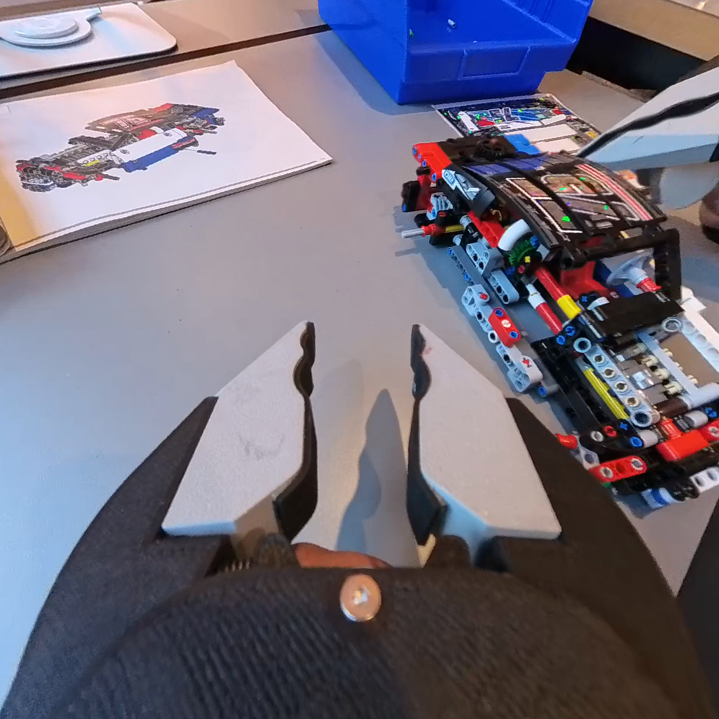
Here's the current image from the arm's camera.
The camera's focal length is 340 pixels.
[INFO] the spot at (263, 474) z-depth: 7.3 centimeters
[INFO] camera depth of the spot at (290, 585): 5.1 centimeters
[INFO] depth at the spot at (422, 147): 23.7 centimeters
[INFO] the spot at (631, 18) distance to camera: 38.6 centimeters
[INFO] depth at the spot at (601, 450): 15.7 centimeters
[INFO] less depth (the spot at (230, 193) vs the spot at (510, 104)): The spot at (230, 193)
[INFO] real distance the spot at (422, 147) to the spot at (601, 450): 21.6 centimeters
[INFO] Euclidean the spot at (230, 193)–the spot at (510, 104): 33.5 centimeters
